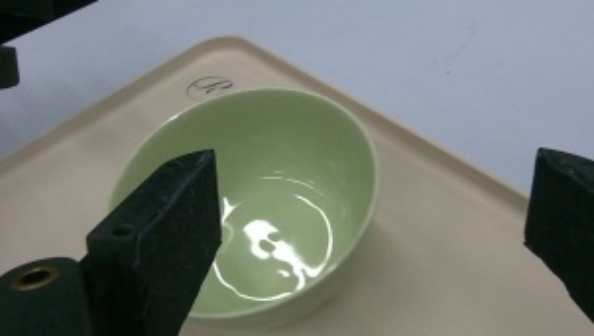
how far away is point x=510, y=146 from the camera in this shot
24.9 cm.
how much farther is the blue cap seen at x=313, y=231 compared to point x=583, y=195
Not in frame.
